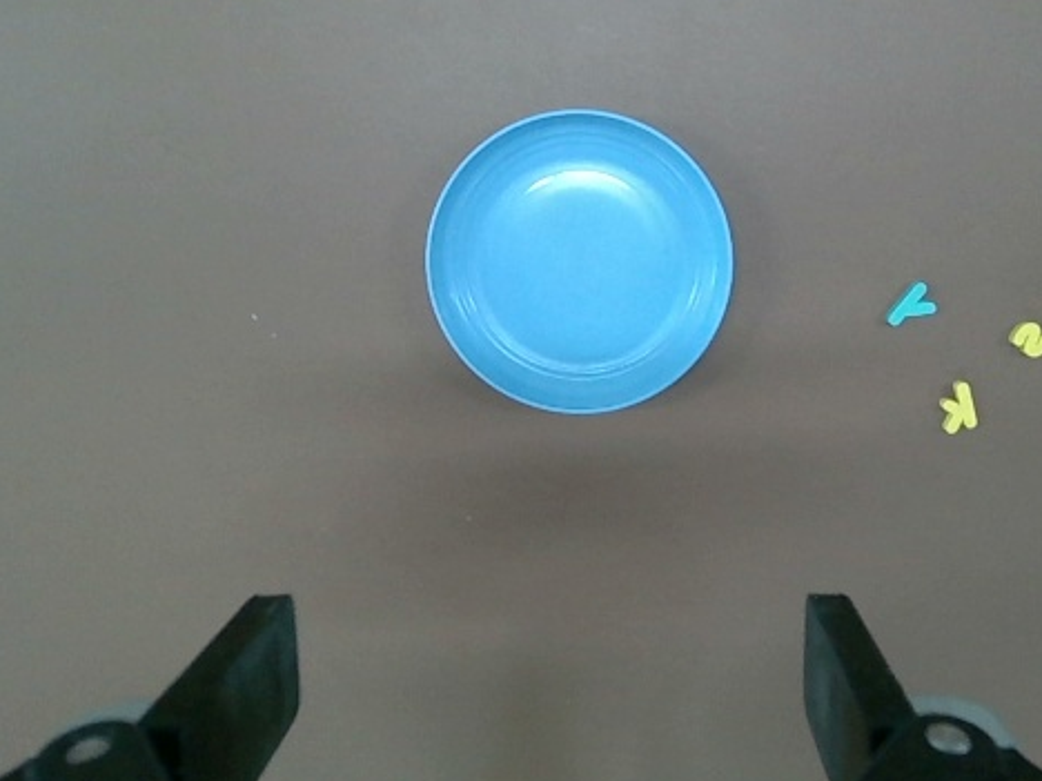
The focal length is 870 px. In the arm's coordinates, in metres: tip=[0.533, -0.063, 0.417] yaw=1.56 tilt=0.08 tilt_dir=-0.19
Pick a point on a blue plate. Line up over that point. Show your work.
Blue plate: at (580, 234)
Going straight down, the gripper lands at: (601, 274)
Error right in the image ≈ -0.014 m
Error up in the image ≈ 0.027 m
Image right, in the arm's axes = (cos(yaw), sin(yaw)) = (cos(1.56), sin(1.56)) = (0.011, 1.000)
Image up, in the arm's axes = (-sin(yaw), cos(yaw)) = (-1.000, 0.011)
Move = error right × image right + error up × image up = -0.014 × (0.011, 1.000) + 0.027 × (-1.000, 0.011) = (-0.027, -0.014) m
New position = tip + move = (0.533, -0.063) + (-0.027, -0.014) = (0.506, -0.077) m
Length of the move = √((-0.027)² + (-0.014)²) = 0.030 m
Lined up already (within 0.02 m)? 0.030 ≥ 0.02, so no
